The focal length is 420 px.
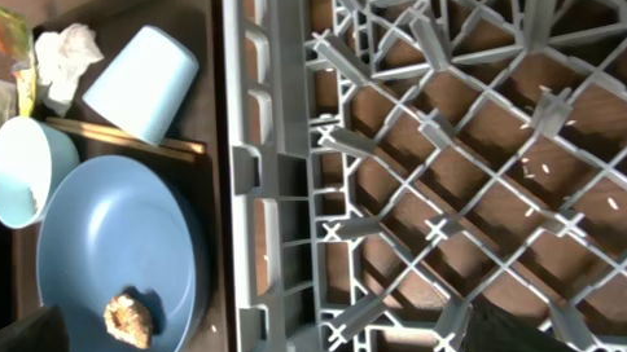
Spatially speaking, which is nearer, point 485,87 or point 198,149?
point 485,87

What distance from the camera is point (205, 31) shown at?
1.254 feet

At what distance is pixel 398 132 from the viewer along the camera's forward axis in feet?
1.010

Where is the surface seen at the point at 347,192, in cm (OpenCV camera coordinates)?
(2.3, 1.2, 30.2)

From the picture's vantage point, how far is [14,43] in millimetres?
440

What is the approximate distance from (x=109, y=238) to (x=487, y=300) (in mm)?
345

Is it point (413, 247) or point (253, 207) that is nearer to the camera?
point (253, 207)

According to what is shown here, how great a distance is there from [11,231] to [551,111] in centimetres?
57.6

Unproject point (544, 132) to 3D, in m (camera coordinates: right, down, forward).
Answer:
(0.126, -0.024, 0.243)

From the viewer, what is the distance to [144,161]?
402 mm

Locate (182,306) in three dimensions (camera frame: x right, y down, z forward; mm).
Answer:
(-120, 119, 370)

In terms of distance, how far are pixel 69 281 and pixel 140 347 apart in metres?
0.108

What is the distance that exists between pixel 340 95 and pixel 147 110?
0.555 ft

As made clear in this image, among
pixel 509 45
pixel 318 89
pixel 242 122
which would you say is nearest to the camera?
pixel 242 122

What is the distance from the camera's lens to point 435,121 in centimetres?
21.5

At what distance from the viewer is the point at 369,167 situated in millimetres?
314

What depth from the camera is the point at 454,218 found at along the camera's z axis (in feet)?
0.913

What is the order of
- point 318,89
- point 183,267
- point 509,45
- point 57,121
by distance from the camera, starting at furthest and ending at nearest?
point 57,121 > point 183,267 > point 318,89 > point 509,45

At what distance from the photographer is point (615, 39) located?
0.253 meters

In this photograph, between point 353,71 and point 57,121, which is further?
point 57,121

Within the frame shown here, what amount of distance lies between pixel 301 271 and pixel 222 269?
8.1 cm

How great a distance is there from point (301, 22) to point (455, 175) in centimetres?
16.0

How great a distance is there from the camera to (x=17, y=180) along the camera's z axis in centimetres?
46.1
